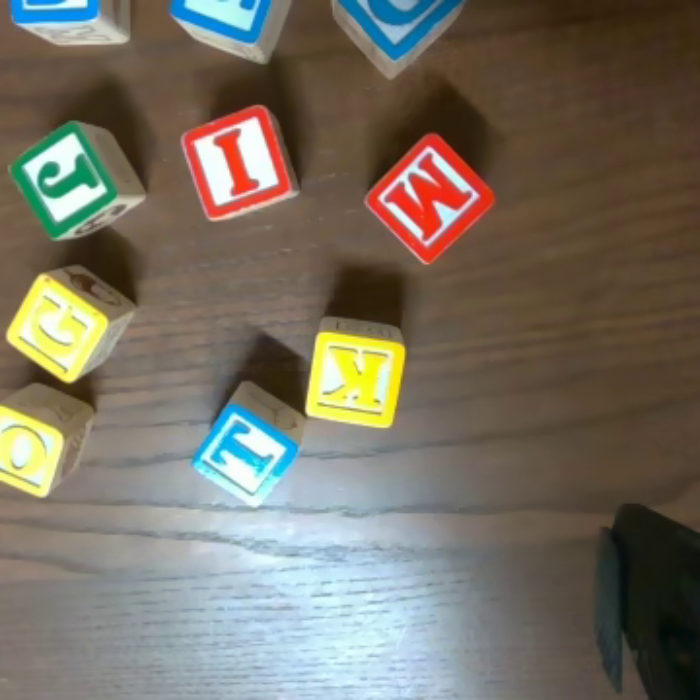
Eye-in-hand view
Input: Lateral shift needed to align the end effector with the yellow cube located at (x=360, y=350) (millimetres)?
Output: right: 31 millimetres
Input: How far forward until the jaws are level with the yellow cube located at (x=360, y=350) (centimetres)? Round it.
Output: 12 centimetres
